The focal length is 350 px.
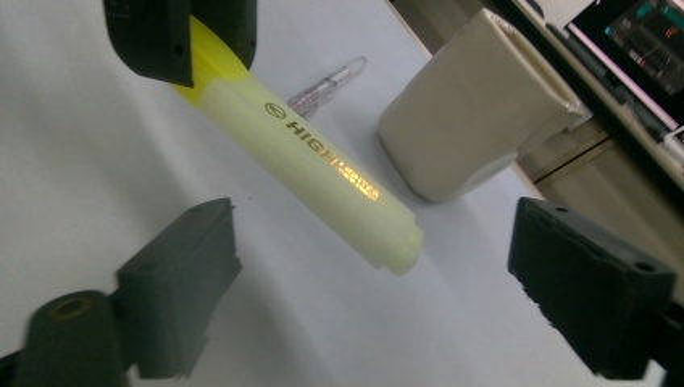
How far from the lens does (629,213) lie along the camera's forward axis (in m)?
1.231

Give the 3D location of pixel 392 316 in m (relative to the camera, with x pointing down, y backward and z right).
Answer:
(0.064, -0.180, 0.026)

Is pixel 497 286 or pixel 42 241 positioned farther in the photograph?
pixel 497 286

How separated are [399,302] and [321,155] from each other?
11.3 centimetres

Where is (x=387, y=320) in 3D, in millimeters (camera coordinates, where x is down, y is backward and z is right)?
(64, -177, 23)

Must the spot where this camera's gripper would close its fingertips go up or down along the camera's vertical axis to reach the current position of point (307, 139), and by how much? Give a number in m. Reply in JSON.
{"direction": "up", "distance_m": 0.023}

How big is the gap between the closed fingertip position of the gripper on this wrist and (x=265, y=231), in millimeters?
69

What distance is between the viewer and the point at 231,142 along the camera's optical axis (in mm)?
182

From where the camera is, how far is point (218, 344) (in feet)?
0.410

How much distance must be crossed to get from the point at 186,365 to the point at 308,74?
0.754ft

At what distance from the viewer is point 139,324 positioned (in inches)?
2.52

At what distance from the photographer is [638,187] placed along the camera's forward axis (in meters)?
1.202

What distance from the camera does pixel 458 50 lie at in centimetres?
21.0

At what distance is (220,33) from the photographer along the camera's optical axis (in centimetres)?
11.9

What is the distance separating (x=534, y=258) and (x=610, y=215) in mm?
1504

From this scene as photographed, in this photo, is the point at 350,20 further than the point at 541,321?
Yes

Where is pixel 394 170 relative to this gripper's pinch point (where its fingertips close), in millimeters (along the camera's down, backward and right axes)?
(-23, -147, 30)

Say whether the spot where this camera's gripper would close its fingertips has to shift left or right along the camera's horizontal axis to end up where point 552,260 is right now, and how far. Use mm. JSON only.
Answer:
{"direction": "right", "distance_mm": 41}

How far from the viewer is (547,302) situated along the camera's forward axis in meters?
0.085

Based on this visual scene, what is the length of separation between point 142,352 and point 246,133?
62mm

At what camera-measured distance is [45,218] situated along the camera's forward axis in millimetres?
116

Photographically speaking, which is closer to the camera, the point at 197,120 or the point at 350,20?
the point at 197,120

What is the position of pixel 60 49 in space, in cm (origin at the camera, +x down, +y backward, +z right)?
(-6.4, -15.4, -12.4)

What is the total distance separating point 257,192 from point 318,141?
7.3 centimetres

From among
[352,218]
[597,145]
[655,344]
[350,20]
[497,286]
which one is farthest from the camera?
[597,145]

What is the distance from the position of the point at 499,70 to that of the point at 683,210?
1.002m

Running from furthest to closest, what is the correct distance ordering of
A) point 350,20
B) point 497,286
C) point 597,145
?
point 597,145 → point 350,20 → point 497,286
